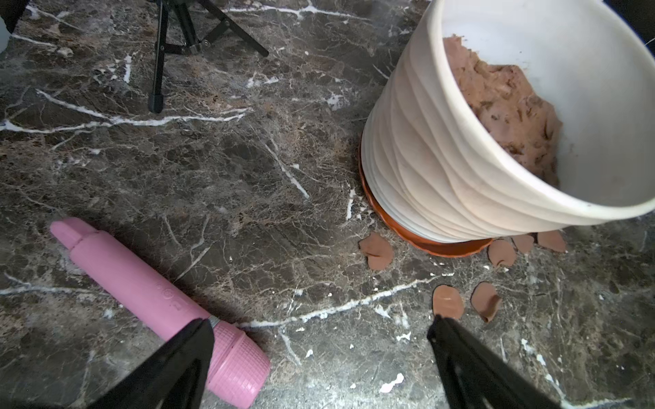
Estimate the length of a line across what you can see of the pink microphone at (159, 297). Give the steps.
True size: about 22.5 cm
Opposite edges: (74, 217), (258, 391)
Size in pixels = sqrt((258 - 74)^2 + (391 - 217)^2) = 253 px
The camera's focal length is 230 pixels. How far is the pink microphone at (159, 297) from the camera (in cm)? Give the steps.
Distance from the camera = focal length * true size / size in pixels = 230 * 22.5 / 253 = 20.5 cm
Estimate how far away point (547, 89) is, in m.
0.238
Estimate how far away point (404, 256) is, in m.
0.283
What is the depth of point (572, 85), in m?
0.226
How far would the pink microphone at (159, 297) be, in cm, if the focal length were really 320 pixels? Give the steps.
Distance from the camera = focal length * true size / size in pixels = 320 * 22.5 / 253 = 28.5 cm
